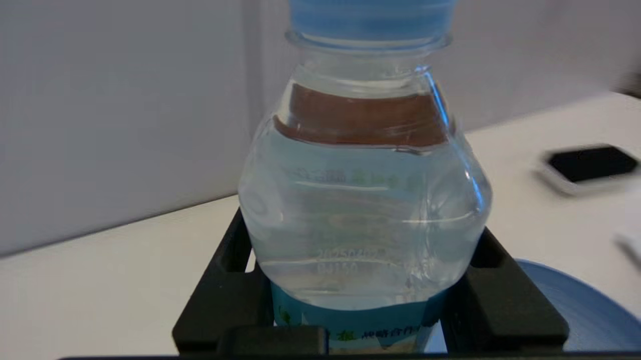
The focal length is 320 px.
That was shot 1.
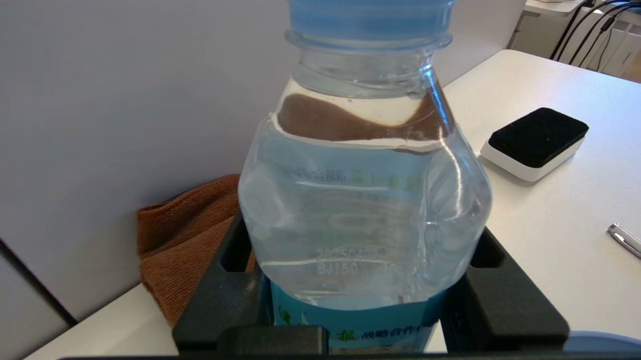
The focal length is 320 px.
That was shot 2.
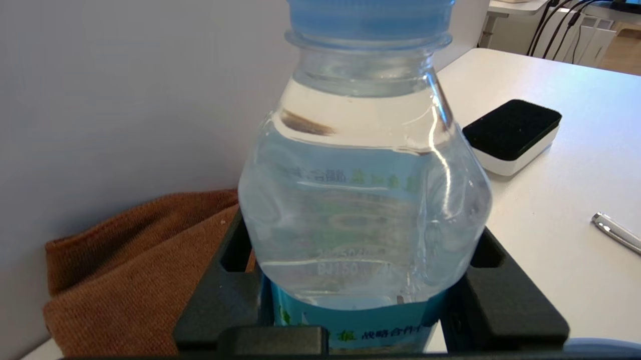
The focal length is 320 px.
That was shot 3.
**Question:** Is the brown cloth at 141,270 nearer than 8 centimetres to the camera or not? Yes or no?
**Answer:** No

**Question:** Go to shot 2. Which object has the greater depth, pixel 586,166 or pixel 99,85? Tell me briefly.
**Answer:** pixel 586,166

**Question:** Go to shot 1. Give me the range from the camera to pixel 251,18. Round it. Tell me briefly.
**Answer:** I'd estimate 26 centimetres.

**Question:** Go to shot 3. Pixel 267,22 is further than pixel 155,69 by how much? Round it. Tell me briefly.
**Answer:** Pixel 267,22 is farther by 5 centimetres.

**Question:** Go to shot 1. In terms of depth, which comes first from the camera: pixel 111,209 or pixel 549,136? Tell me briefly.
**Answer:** Pixel 111,209 is nearer.

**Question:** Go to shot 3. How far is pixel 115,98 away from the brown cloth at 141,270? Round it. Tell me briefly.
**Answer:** It comes to 9 centimetres.

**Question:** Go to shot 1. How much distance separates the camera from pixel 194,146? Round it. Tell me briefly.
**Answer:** Around 31 centimetres.

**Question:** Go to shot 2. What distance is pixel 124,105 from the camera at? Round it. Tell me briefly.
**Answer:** 16 centimetres.

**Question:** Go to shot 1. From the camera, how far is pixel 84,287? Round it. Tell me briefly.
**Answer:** About 27 centimetres.

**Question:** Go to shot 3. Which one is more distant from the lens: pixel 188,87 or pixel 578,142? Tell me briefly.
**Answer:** pixel 578,142

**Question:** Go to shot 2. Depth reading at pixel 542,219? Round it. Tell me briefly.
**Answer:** I'd say 30 centimetres.

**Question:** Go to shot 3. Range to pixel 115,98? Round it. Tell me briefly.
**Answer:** It's 17 centimetres away.

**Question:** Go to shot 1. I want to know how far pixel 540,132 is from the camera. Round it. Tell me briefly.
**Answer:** Depth: 55 centimetres.

